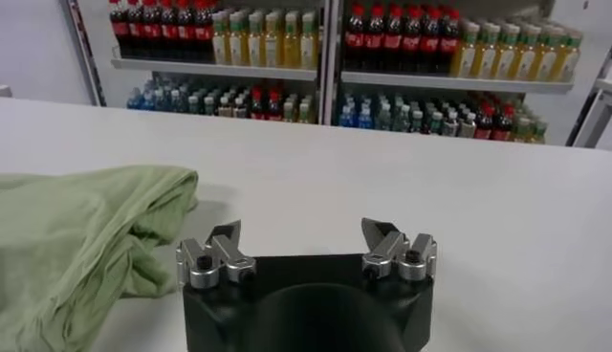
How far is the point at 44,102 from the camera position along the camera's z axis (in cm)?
60.3

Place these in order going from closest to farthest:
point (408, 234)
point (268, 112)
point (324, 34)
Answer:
point (408, 234)
point (324, 34)
point (268, 112)

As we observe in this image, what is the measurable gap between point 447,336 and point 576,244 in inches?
7.58

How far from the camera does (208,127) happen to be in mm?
528

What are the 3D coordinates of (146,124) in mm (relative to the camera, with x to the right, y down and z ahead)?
(-273, -92, 530)

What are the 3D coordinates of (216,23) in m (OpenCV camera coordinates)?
(-0.369, -0.620, 1.251)

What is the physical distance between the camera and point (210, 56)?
1318 millimetres

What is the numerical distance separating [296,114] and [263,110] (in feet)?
0.482

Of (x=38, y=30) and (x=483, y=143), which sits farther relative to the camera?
(x=38, y=30)

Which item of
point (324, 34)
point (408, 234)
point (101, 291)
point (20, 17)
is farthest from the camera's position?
point (20, 17)

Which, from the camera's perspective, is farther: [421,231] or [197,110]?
[197,110]

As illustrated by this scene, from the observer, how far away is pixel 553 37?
1138mm

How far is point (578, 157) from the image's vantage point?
1.554 ft

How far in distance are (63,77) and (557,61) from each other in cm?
273.3

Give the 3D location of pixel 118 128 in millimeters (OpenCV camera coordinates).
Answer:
(-313, -84, 514)

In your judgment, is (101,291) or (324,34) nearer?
(101,291)

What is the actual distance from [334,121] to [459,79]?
50.1 cm

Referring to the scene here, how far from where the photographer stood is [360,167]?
432 mm

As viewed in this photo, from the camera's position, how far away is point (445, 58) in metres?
1.227

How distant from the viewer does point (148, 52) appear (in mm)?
1338

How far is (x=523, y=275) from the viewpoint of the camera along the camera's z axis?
275 millimetres

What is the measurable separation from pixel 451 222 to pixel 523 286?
0.091 metres

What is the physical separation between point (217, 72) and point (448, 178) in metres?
1.132
